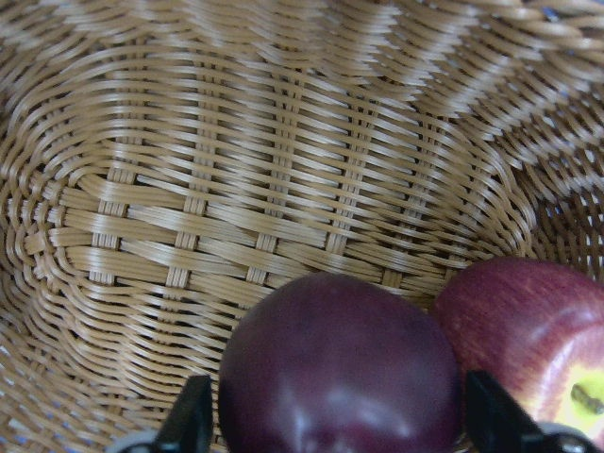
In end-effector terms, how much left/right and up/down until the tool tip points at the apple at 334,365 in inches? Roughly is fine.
left by 0 inches, then up by 1 inch
